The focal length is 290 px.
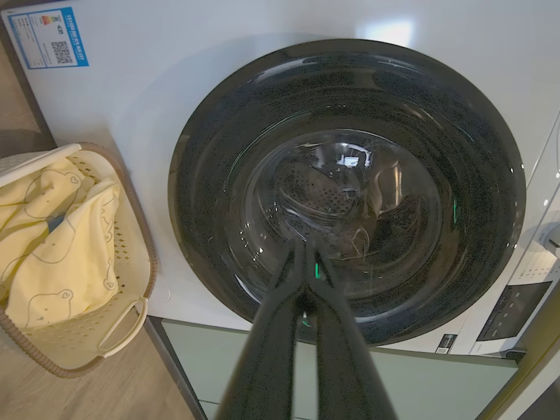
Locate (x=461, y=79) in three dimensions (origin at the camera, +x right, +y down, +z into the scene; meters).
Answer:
(0.183, -0.132, 0.267)

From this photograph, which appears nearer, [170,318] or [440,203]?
[440,203]

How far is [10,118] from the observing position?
0.430m

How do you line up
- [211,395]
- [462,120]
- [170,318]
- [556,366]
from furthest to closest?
[211,395]
[170,318]
[556,366]
[462,120]

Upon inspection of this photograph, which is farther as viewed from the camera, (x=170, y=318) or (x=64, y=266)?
(x=170, y=318)

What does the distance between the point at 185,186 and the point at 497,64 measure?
40.0cm

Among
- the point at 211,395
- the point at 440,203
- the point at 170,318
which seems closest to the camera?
the point at 440,203

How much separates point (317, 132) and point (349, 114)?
4.8cm

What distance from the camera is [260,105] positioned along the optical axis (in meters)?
0.331

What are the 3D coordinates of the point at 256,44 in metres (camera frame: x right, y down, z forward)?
(-0.027, -0.188, 0.320)

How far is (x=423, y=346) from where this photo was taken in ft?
1.699

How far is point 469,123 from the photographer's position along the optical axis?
11.22 inches

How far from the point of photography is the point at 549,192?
12.69 inches

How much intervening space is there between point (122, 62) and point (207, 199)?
8.09 inches

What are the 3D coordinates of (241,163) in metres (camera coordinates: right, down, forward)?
(-0.052, -0.063, 0.390)

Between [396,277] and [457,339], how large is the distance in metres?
0.185

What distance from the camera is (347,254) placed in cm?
47.4

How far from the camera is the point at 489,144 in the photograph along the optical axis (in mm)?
290

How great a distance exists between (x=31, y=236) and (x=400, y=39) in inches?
19.64

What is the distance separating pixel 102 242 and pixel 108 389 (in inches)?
16.67

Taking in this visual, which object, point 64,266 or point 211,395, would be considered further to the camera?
point 211,395

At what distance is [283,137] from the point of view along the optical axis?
1.205ft

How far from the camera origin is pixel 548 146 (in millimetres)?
298
